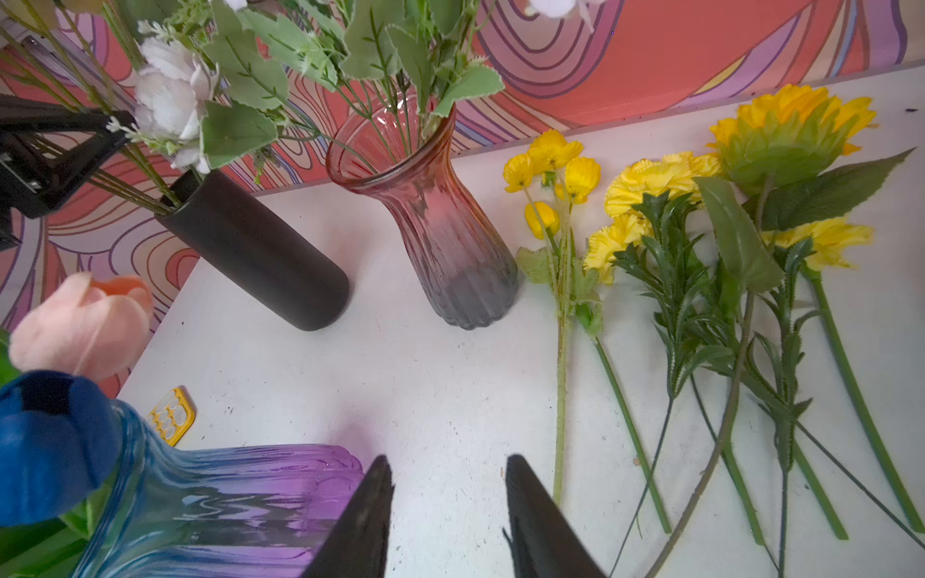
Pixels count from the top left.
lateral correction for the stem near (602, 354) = Right.
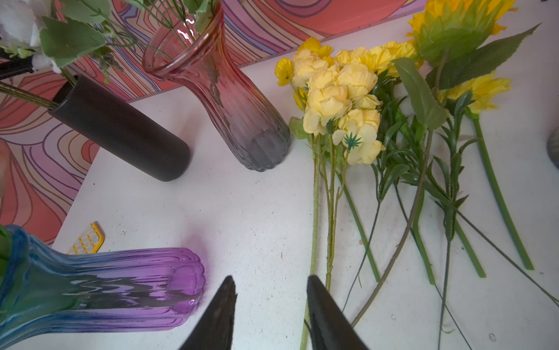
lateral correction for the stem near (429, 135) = Right.
